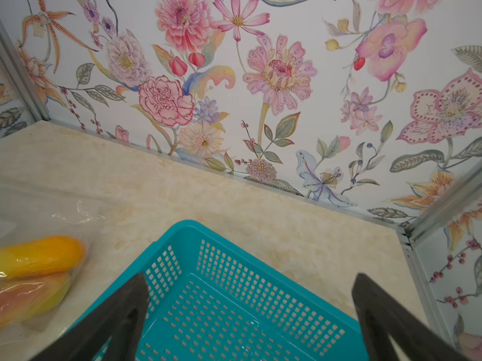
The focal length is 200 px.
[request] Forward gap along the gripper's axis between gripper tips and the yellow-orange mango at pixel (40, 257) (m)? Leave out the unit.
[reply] 0.157
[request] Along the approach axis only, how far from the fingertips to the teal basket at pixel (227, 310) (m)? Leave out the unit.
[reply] 0.153
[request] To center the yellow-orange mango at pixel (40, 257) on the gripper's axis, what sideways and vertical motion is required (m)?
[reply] left 0.329; down 0.159
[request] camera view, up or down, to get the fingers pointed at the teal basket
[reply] down
